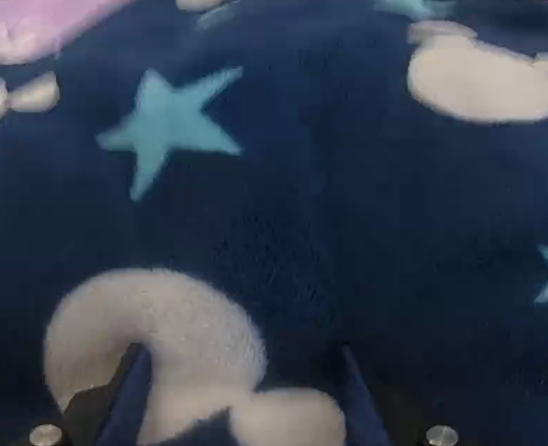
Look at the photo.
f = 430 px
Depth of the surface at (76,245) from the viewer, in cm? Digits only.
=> 13.6
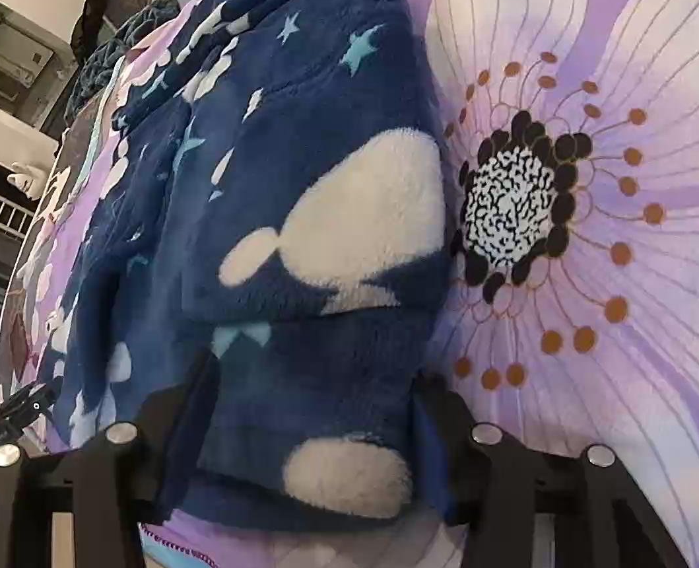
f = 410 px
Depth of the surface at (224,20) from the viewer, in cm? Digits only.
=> 30.2
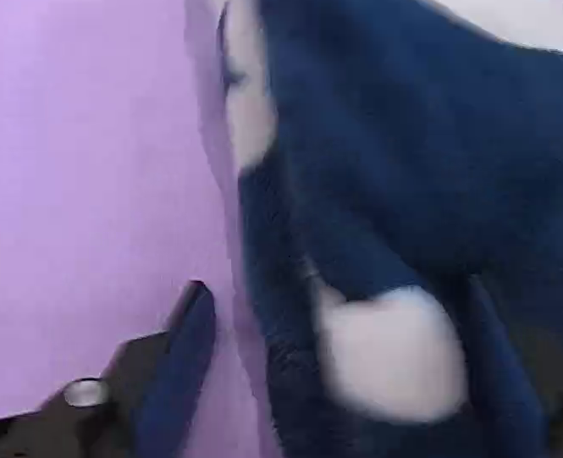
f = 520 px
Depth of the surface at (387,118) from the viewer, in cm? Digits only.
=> 12.5
